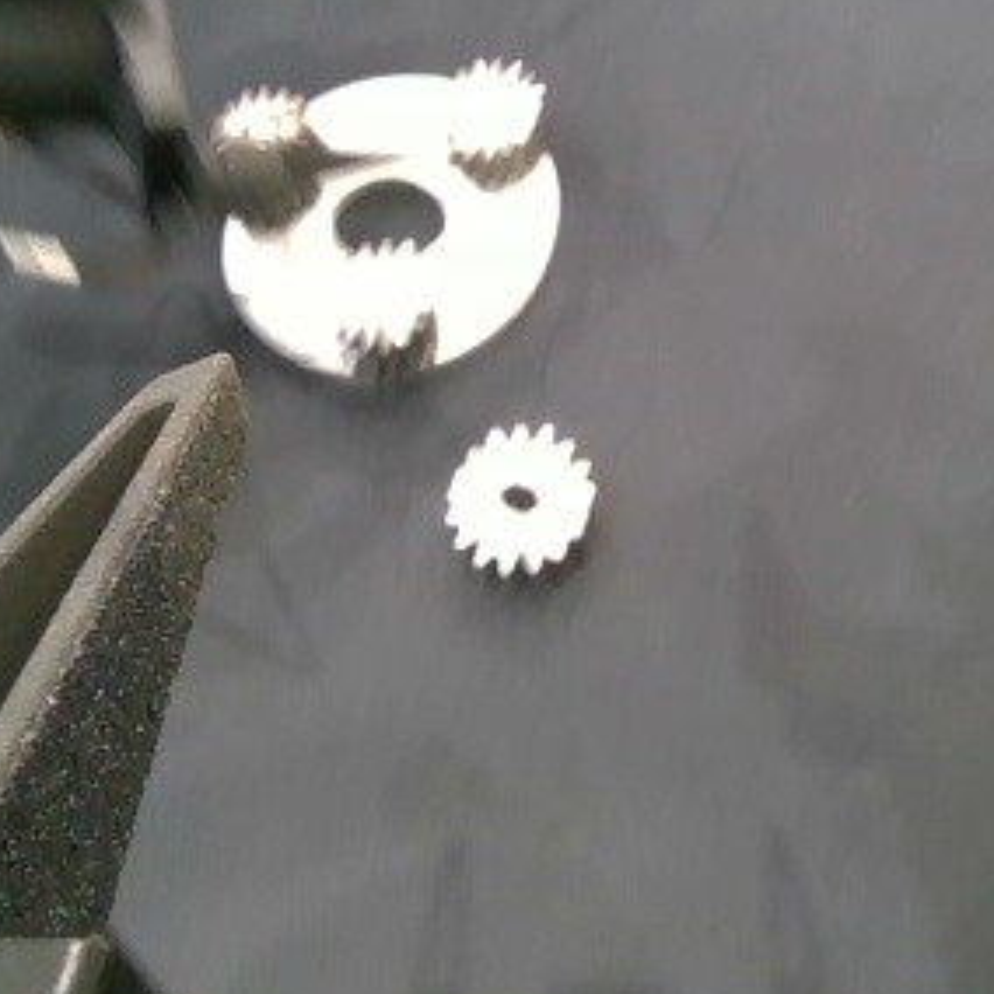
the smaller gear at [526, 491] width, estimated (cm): 5.2
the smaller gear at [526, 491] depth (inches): 16.5
